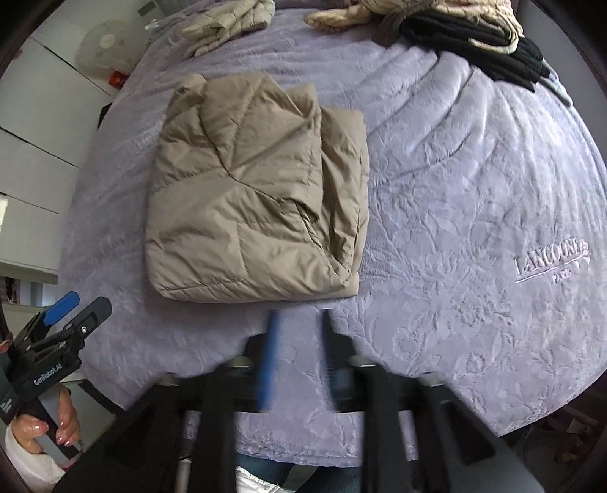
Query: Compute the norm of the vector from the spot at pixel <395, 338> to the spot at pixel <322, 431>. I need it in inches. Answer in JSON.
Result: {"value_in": 5.3}
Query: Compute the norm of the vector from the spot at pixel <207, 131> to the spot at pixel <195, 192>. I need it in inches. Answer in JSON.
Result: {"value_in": 3.1}
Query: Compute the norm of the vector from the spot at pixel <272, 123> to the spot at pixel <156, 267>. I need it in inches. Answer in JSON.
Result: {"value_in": 8.0}
